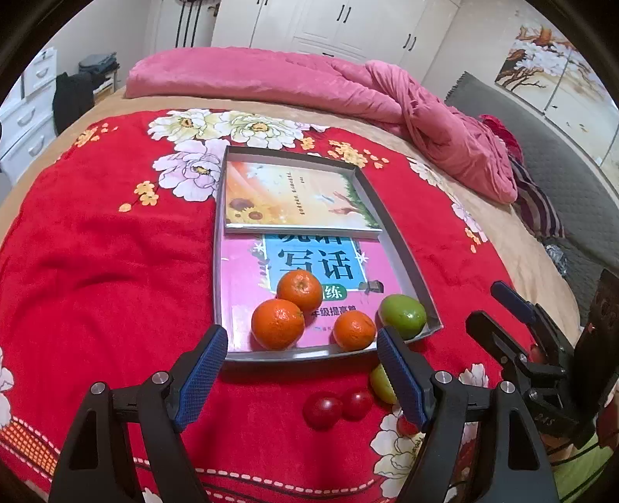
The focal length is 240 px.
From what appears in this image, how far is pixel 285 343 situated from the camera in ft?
0.552

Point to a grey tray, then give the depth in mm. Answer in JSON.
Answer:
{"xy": [410, 267], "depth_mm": 281}

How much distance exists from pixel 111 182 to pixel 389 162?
0.518 m

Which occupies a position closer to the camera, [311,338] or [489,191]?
[311,338]

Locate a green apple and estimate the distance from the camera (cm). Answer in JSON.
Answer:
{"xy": [403, 316], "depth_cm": 21.1}

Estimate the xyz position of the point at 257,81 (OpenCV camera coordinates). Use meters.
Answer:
(-0.142, -0.484, 0.546)

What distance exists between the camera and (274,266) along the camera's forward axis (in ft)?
0.806

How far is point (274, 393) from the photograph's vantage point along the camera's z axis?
0.550ft

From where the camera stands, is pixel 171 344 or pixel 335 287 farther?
pixel 335 287

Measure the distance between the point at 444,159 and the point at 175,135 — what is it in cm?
71.7

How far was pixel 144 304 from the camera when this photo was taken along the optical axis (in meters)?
0.179

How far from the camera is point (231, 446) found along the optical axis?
12.9 cm

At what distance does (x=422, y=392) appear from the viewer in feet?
0.216

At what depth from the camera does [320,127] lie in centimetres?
49.7

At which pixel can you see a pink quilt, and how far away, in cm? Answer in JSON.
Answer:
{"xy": [348, 88], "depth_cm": 64.6}

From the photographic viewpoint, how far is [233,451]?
0.126 meters

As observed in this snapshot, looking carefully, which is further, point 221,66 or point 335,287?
point 221,66

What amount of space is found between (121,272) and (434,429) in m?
0.269

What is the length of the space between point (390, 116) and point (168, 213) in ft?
2.552

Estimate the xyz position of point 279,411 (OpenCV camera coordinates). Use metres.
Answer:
(-0.024, 0.127, 0.160)
